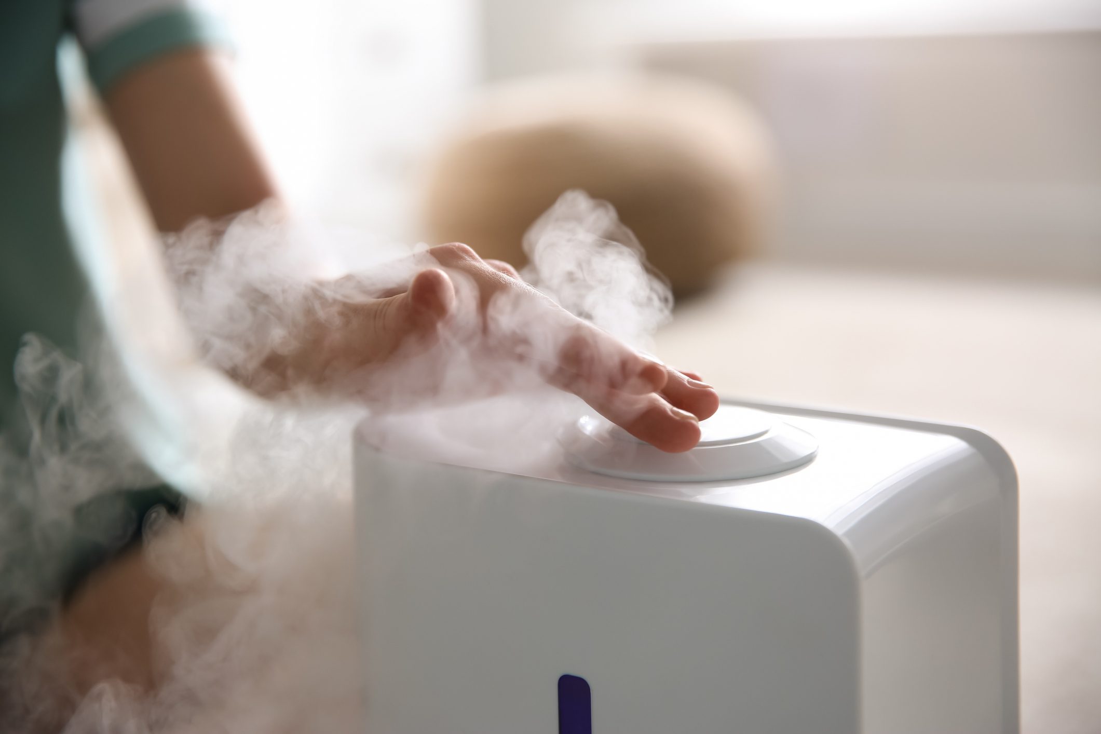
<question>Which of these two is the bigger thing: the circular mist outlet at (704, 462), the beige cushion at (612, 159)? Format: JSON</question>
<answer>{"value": "beige cushion"}</answer>
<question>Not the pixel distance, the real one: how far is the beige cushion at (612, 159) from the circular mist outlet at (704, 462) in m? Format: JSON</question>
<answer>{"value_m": 1.26}</answer>
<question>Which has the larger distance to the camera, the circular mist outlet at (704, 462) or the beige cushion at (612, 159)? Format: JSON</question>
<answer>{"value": "beige cushion"}</answer>
